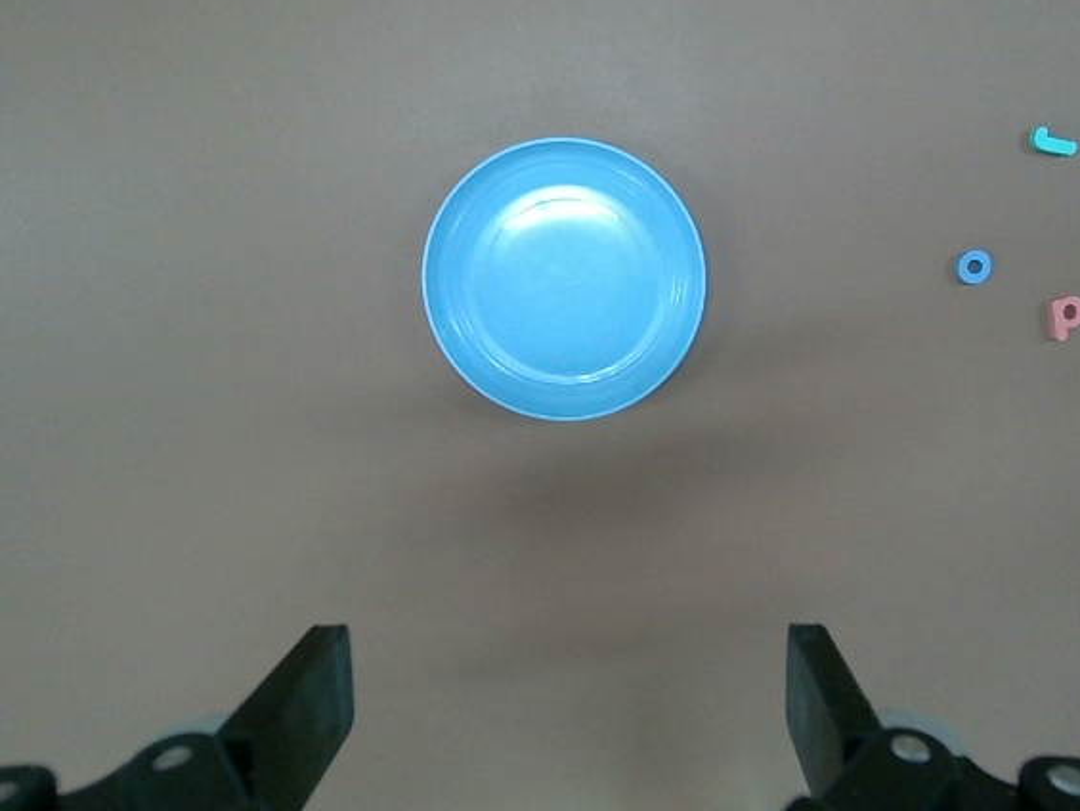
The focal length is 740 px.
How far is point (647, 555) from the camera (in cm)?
58.0
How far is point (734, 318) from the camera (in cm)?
54.9
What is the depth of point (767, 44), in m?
0.513
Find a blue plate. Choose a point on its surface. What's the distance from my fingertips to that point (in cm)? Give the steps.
Where the fingertips would meet: pixel (571, 640), depth ~ 16.4 cm
Blue plate: pixel (564, 280), depth ~ 53.5 cm
Ahead = object depth - fingertip depth = 53.5 - 16.4 = 37.1 cm
Right of the fingertips ~ -2.8 cm
Down from the fingertips ~ -12.0 cm
Straight-line distance = sqrt(ahead**2 + right**2 + down**2) = sqrt(37.1**2 + (-2.8)**2 + (-12.0)**2) = 39.1 cm
